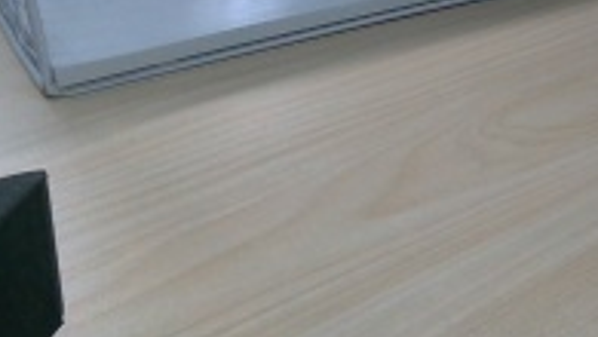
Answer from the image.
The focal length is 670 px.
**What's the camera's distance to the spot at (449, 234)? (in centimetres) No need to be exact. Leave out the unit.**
22

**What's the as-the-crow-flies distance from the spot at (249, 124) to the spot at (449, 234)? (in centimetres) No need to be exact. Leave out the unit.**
10

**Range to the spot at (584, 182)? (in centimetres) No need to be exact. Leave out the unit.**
24

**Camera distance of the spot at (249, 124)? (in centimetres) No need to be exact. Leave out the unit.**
28

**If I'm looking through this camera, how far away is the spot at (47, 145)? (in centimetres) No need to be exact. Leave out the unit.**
27

